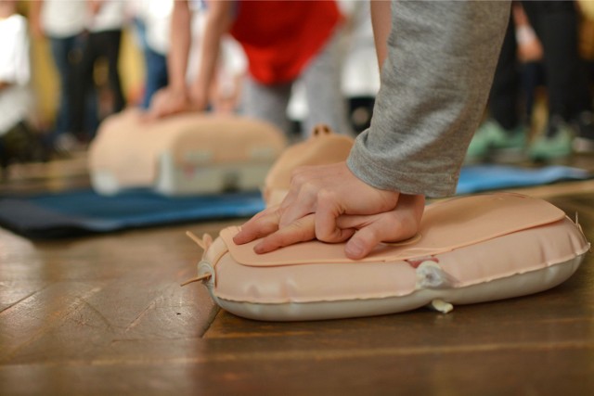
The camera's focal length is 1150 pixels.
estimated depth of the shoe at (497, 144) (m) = 4.341
